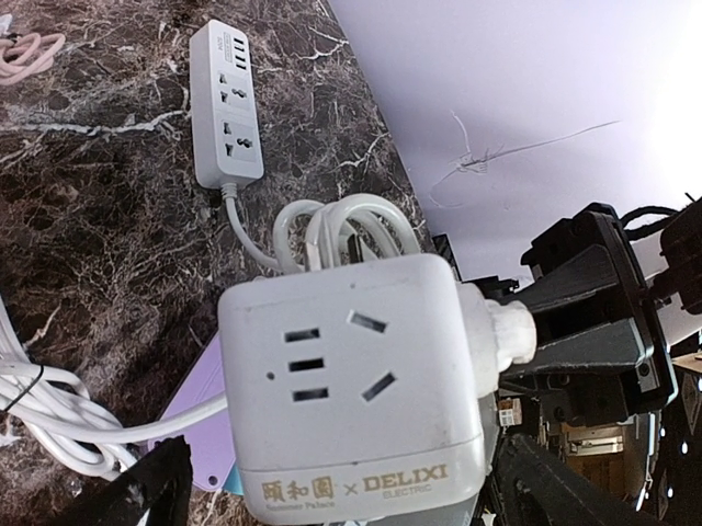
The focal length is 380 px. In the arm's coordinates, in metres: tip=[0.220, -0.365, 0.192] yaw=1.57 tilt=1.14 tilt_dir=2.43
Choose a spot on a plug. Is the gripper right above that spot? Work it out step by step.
Plug: pixel (354, 415)
Where the gripper would land: (350, 463)
Error right in the picture ≈ -0.017 m
Error up in the picture ≈ 0.014 m
Picture right, in the arm's axes = (cos(yaw), sin(yaw)) = (cos(1.57), sin(1.57)) = (0.001, 1.000)
Picture up, in the arm's axes = (-sin(yaw), cos(yaw)) = (-1.000, 0.001)
Move = error right × picture right + error up × picture up = -0.017 × (0.001, 1.000) + 0.014 × (-1.000, 0.001) = (-0.014, -0.017) m
Goal = tip + move = (0.220, -0.365) + (-0.014, -0.017) = (0.206, -0.382) m
Distance to move = √((-0.014)² + (-0.017)²) = 0.022 m
Lined up (within 0.02 m)? 0.022 ≥ 0.02, so no
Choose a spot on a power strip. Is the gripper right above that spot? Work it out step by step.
Power strip: pixel (225, 121)
Where the gripper would land: (350, 463)
Error right in the picture ≈ 0.040 m (measured in the arm's xy plane; from this camera angle, the point appears left of the landing spot)
Error up in the picture ≈ 0.222 m
Picture right, in the arm's axes = (cos(yaw), sin(yaw)) = (cos(1.57), sin(1.57)) = (0.001, 1.000)
Picture up, in the arm's axes = (-sin(yaw), cos(yaw)) = (-1.000, 0.001)
Move = error right × picture right + error up × picture up = 0.040 × (0.001, 1.000) + 0.222 × (-1.000, 0.001) = (-0.222, 0.040) m
Goal = tip + move = (0.220, -0.365) + (-0.222, 0.040) = (-0.002, -0.325) m
Distance to move = √((-0.222)² + 0.040²) = 0.226 m
Lined up (within 0.02 m)? 0.226 ≥ 0.02, so no
